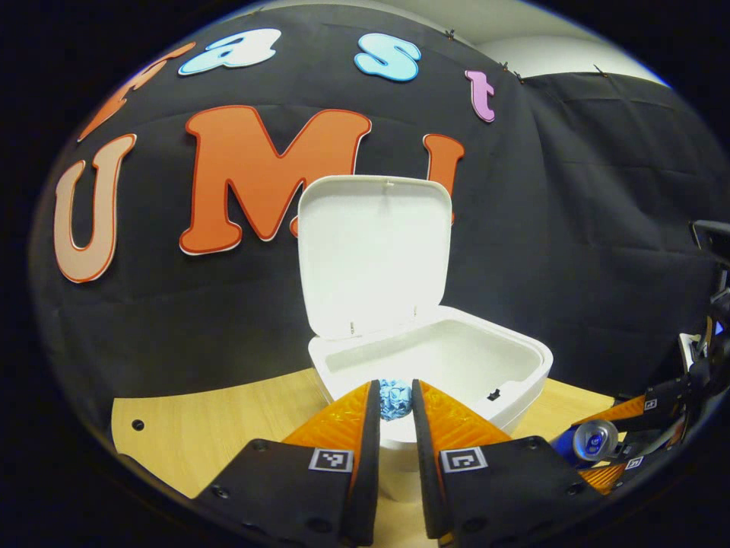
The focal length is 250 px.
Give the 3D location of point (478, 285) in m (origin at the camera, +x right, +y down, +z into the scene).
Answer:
(0.380, 0.041, 0.751)

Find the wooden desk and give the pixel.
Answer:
(211,434)

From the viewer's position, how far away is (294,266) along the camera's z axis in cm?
48.7

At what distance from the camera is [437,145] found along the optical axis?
0.559m

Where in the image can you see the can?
(595, 440)

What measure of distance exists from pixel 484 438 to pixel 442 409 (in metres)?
0.032

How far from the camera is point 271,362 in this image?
52.6 cm

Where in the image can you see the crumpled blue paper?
[395,399]

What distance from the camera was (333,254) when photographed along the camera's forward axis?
26.5cm

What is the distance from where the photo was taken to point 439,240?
328mm

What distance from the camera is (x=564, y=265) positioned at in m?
0.777

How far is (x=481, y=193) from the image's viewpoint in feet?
2.237

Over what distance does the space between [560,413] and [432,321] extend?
42.5cm

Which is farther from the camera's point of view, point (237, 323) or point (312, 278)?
point (237, 323)

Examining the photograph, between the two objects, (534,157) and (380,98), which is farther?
(534,157)

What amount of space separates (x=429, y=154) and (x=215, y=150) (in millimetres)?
503

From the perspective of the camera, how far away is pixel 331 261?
0.267 metres

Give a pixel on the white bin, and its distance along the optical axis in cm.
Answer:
(507, 373), 22.6 cm

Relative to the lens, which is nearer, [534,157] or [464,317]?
[464,317]

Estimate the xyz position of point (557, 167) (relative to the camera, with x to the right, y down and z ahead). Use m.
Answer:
(0.807, -0.542, 0.708)

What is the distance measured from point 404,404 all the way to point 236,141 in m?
0.491
